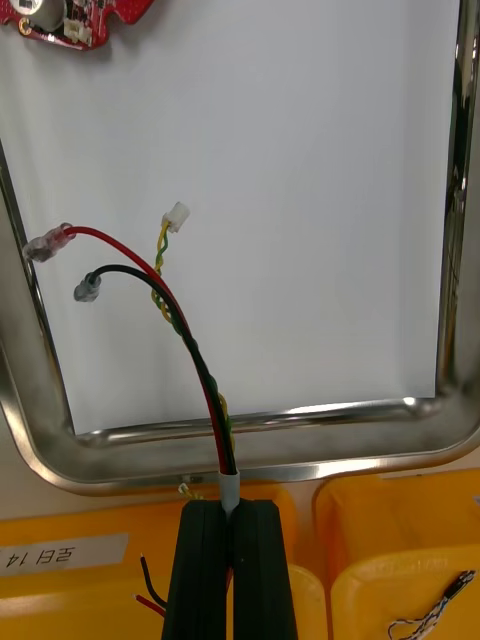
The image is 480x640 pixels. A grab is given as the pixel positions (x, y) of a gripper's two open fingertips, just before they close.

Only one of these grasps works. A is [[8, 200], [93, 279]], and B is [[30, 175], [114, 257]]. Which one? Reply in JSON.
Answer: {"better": "A", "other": "slips"}

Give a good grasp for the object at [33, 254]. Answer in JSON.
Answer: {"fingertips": [[30, 213], [75, 269]]}

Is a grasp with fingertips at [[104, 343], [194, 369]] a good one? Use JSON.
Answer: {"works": false, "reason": "finger_hits_object"}

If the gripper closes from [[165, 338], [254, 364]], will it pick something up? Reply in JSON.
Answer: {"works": true}

